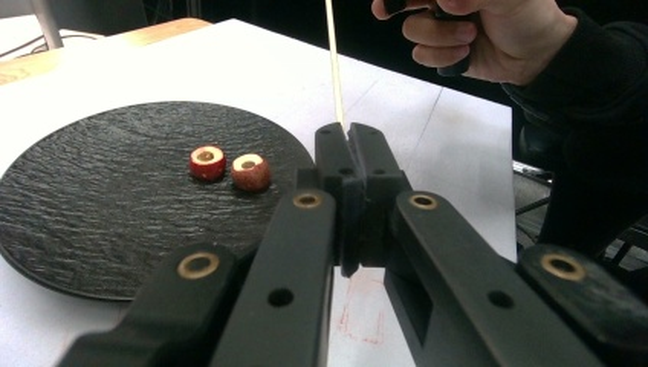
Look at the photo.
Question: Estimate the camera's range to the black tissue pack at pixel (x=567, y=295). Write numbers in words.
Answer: can't see any black tissue pack

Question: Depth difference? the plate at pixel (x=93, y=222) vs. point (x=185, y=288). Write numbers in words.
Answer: six inches

